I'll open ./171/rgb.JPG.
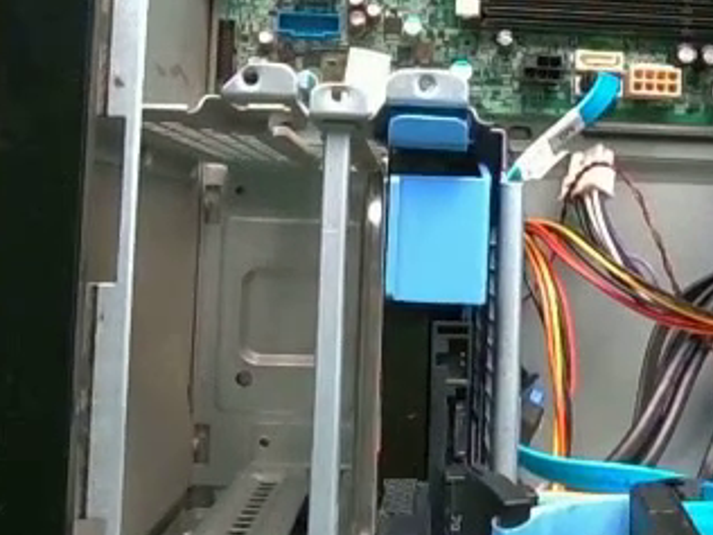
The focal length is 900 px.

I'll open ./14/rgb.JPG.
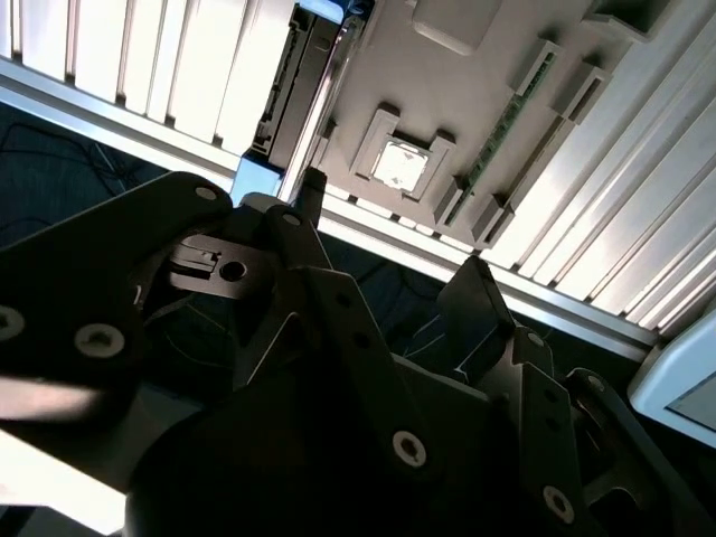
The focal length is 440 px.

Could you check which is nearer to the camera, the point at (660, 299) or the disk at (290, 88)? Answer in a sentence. It's the disk at (290, 88).
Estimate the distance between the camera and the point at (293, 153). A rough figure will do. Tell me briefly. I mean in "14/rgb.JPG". About 20 cm.
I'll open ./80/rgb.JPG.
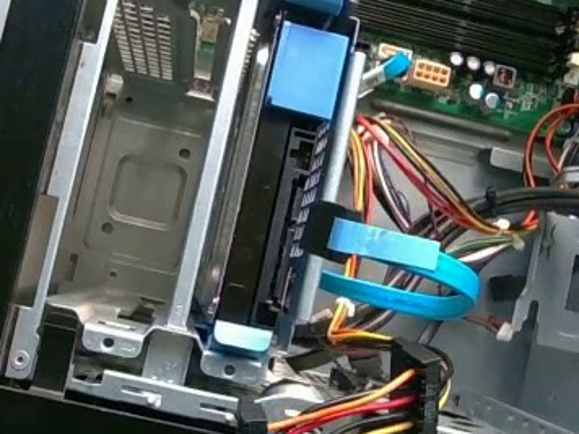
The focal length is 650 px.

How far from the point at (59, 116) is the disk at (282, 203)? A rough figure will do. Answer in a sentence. I get 7 cm.
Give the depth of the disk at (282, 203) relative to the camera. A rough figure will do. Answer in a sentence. The disk at (282, 203) sits about 20 cm away.
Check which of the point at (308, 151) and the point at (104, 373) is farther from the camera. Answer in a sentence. It's the point at (308, 151).
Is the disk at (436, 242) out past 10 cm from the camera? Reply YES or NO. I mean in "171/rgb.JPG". YES
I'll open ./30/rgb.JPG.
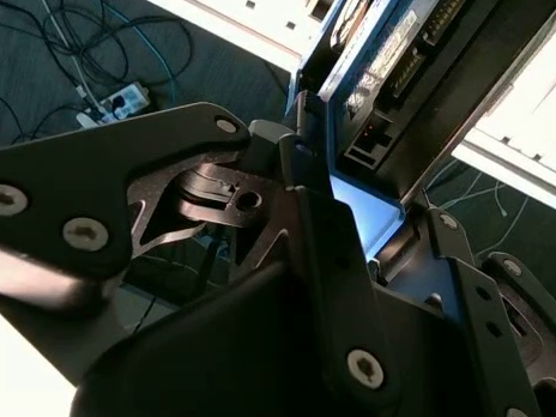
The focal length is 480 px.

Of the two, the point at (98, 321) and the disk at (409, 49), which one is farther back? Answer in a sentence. The more distant is the disk at (409, 49).
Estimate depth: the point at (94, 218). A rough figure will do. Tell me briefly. Around 7 cm.
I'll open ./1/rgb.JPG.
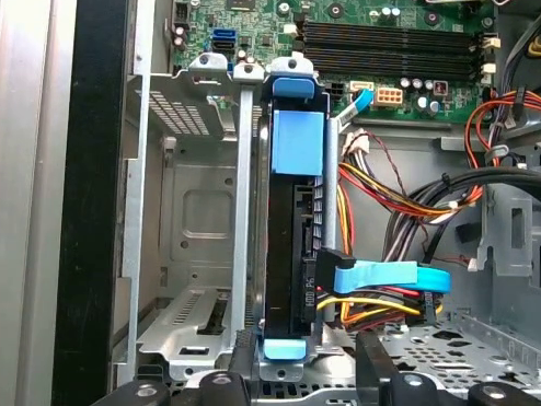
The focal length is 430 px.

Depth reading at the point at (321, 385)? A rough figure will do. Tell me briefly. Close to 17 cm.
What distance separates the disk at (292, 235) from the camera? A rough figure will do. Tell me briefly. About 18 cm from the camera.
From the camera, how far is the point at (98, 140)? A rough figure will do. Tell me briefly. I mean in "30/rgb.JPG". Around 9 cm.
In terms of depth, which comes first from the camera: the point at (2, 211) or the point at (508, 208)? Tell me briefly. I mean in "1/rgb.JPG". The point at (508, 208).
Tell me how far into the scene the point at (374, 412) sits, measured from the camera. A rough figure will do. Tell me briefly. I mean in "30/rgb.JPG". Approximately 6 cm.
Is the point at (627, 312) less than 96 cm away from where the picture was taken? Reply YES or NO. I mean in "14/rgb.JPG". YES
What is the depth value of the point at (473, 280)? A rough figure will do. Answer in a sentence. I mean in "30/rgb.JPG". The point at (473, 280) sits about 10 cm away.
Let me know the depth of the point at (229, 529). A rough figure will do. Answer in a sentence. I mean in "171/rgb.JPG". The depth is 27 cm.
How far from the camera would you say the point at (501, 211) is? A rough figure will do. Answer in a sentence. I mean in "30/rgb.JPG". The depth is 152 cm.
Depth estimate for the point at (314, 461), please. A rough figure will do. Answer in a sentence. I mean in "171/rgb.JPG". The camera is 19 cm from the point at (314, 461).
